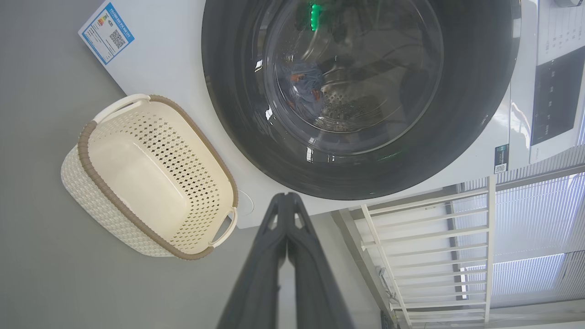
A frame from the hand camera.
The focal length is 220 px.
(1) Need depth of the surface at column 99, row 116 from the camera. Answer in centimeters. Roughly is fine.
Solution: ~30 cm
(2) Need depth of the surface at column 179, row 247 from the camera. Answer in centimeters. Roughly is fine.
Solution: ~43 cm
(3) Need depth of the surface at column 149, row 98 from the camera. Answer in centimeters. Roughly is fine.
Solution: ~39 cm
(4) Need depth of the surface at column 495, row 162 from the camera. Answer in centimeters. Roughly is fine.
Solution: ~39 cm
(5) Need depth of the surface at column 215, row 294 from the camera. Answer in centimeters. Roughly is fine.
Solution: ~53 cm
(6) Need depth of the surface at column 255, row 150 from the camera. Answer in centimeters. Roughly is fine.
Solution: ~44 cm
